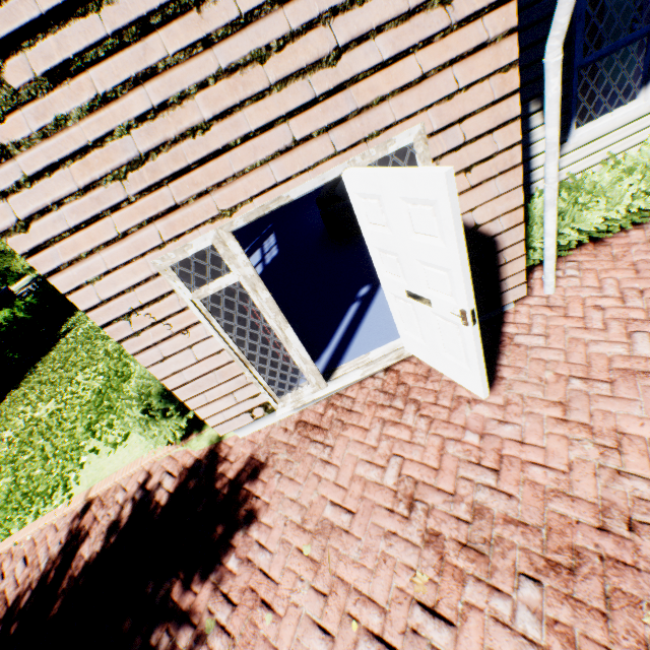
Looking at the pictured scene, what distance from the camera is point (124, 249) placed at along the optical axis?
2.68 metres

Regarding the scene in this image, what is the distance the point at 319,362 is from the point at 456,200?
291cm

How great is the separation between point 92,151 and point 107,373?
5.70 metres

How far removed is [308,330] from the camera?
16.6 ft

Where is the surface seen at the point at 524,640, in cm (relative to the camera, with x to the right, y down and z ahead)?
(128, 203, 209)

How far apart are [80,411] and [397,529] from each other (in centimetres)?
753

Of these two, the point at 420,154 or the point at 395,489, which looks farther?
the point at 395,489

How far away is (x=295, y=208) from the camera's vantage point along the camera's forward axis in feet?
32.7

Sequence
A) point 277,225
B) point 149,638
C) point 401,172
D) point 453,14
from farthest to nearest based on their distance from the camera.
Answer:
point 277,225 > point 149,638 > point 453,14 > point 401,172

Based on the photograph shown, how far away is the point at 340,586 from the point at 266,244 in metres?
7.55

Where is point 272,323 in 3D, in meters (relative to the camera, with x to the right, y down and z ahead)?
(-0.55, -0.02, 3.42)

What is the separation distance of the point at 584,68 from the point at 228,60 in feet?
14.9

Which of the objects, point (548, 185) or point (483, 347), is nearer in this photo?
point (548, 185)

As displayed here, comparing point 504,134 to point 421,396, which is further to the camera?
point 421,396

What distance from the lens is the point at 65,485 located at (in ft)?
17.8

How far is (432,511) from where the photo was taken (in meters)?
2.83

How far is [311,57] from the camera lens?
7.33 ft

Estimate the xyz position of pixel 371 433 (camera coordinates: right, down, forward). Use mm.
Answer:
(515, 1206, 3625)

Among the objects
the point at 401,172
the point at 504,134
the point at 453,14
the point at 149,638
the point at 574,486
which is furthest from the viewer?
the point at 149,638

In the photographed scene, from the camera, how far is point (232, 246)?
2.83 m

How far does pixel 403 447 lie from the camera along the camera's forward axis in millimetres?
3346

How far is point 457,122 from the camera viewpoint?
265 cm

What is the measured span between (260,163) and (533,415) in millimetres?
3273
